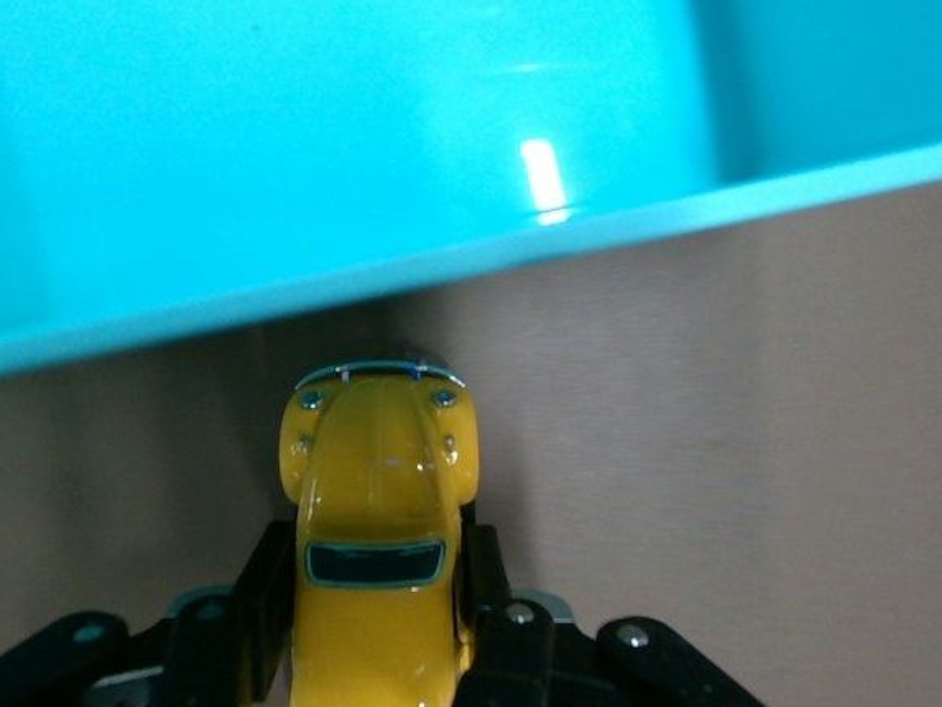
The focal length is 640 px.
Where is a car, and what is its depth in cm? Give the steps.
Pixel: (377, 451)
Endpoints: (296, 533), (461, 533)
Size in the image = 461 - 296 = 165 px
Real size ~ 3.5 cm
Depth = focal length * real size / size in the image = 640 * 3.5 / 165 = 13.6 cm
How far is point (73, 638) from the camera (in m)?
0.106
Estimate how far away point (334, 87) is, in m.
0.168
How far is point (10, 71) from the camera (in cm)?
16.8
